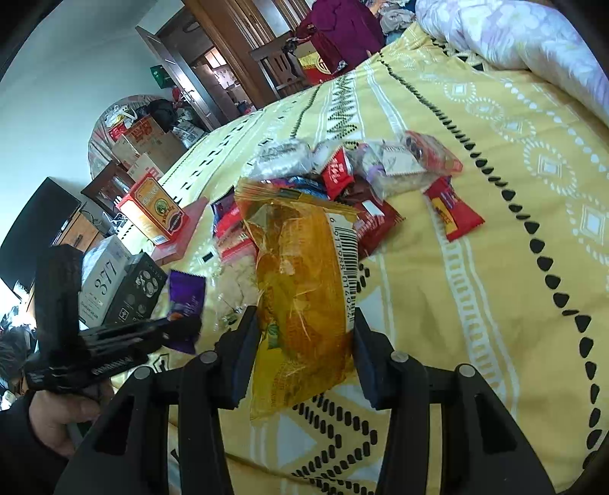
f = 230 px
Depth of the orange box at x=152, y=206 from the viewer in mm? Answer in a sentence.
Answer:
It's about 388 mm away.
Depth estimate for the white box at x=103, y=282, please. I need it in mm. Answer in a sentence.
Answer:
I'd say 263 mm.
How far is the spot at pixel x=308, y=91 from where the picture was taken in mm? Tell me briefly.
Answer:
Somewhere near 864 mm.
